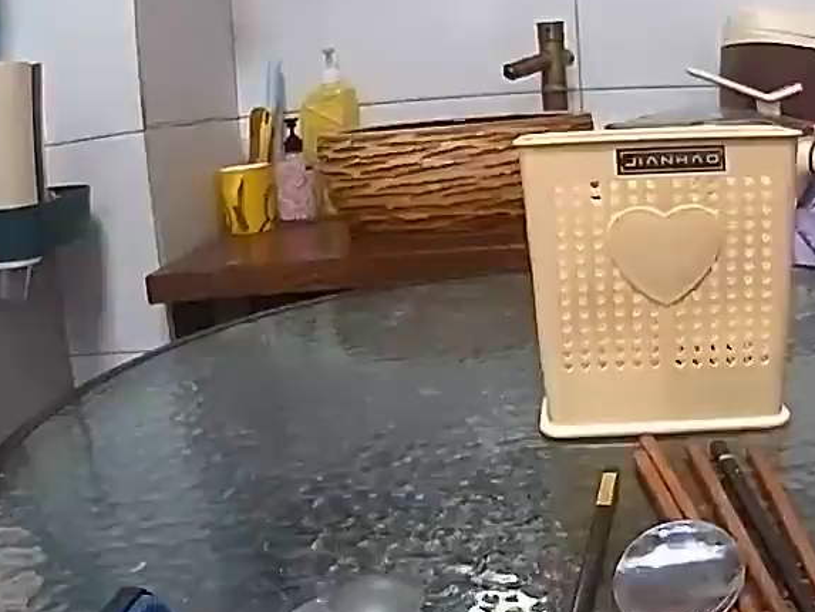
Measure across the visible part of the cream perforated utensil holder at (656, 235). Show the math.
True size ≈ 13.0 cm
Opposite edges: (533, 287), (789, 275)
Apparent size = √((789 - 533)² + (287 - 275)²) = 256 px
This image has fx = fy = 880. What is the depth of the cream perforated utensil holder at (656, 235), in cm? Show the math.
Depth = focal length · true size / apparent size = 880 · 13.0 / 256 = 44.7 cm
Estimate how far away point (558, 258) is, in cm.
43.2
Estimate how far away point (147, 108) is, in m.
1.05
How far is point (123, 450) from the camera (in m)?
0.47
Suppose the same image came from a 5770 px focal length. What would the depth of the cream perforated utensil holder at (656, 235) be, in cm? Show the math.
Depth = focal length · true size / apparent size = 5770 · 13.0 / 256 = 293.0 cm
